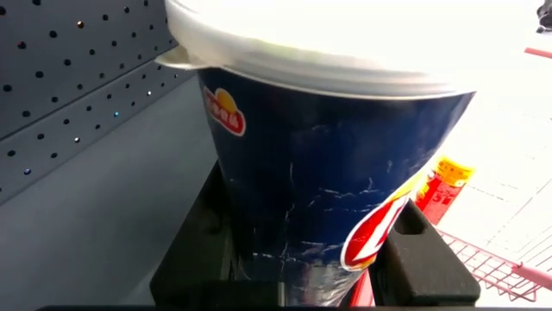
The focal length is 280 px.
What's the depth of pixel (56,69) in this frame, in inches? about 9.6 inches
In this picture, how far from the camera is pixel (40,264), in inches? about 8.2 inches
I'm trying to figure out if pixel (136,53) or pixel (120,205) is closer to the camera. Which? pixel (120,205)
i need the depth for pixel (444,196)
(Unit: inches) about 20.4 inches
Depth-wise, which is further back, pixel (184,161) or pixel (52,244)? pixel (184,161)
